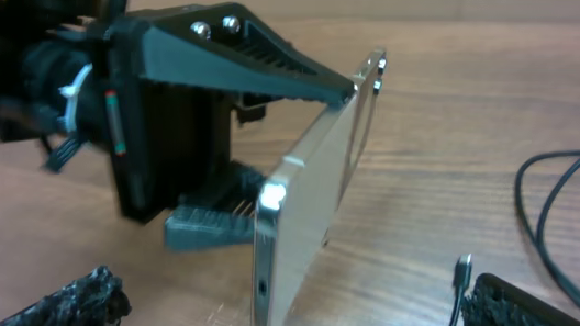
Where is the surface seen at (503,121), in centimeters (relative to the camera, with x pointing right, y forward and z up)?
(23.1, 37.6, 4.5)

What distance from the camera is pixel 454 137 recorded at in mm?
375

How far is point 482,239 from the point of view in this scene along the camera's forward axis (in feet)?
0.993

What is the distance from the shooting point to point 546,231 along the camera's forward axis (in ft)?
0.972

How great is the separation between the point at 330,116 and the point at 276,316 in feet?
0.228

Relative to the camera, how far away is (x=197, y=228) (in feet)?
0.561

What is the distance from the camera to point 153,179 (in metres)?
0.164

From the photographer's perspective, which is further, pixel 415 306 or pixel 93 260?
pixel 93 260

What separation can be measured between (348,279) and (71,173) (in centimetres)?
36.8

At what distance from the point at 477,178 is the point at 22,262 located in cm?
47.7

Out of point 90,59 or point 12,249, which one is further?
point 12,249

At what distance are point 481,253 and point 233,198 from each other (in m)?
0.224

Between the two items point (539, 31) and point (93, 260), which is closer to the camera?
point (93, 260)

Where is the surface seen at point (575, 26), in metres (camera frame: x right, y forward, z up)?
(0.369, 0.444, 0.176)

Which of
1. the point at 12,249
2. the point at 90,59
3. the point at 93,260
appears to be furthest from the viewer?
the point at 12,249

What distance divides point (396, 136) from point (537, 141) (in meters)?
0.140

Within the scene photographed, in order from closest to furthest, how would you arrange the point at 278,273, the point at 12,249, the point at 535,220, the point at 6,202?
the point at 278,273 < the point at 535,220 < the point at 12,249 < the point at 6,202

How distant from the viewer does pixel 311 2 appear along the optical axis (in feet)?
1.843

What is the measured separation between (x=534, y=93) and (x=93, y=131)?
434mm

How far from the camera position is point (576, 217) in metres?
0.298

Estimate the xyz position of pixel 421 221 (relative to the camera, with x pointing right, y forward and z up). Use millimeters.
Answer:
(121, 325, -54)

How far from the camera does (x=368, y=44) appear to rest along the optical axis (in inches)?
19.88

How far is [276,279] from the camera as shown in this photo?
0.343 ft
